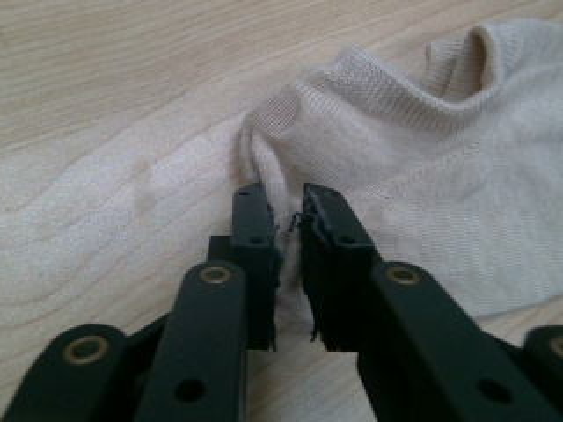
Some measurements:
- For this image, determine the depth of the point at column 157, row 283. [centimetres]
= 10.0
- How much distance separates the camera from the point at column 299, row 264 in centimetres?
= 9.5
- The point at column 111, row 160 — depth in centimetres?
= 10.3
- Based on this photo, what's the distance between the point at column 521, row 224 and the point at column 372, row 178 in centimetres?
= 4.9
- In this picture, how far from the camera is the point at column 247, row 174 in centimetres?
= 10.1
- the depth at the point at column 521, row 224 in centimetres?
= 11.7
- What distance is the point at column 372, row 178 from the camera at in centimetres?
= 10.5
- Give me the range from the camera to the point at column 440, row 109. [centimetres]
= 10.7
